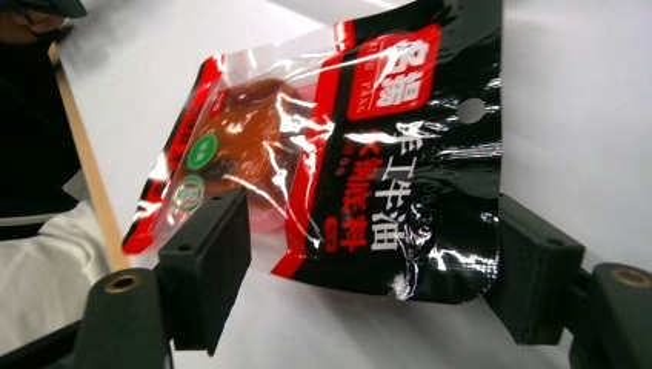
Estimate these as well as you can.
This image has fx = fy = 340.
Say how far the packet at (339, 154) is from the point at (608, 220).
85 mm.

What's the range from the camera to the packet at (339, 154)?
126 mm.

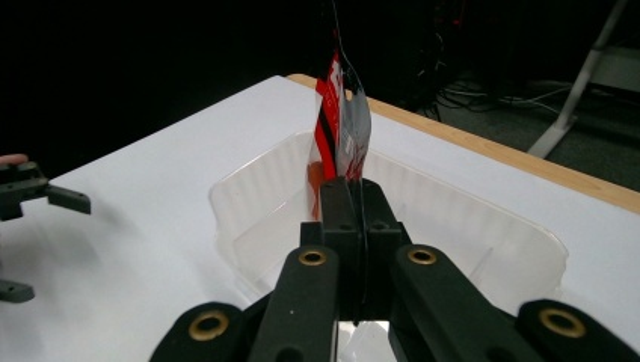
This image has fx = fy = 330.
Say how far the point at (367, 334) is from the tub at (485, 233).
121 mm.

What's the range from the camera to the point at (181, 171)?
436 mm.

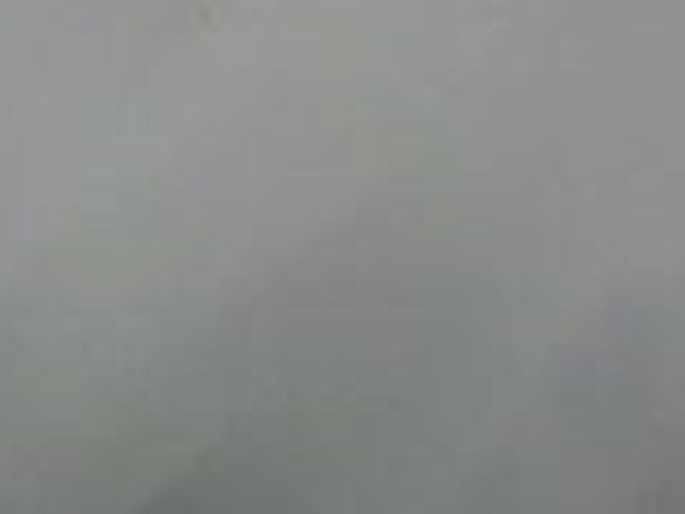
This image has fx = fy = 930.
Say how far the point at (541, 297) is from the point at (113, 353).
65 mm.

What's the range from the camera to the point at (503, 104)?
168 mm.

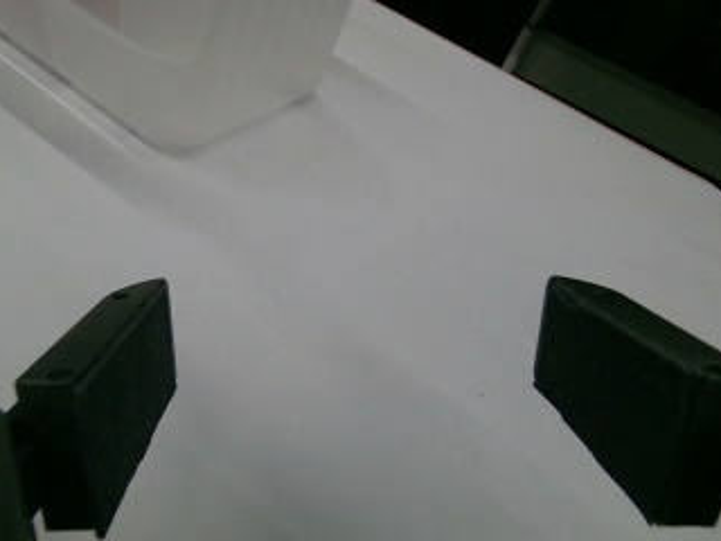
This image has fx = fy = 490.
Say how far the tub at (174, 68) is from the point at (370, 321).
129 mm.

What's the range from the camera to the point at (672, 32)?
1616 mm.

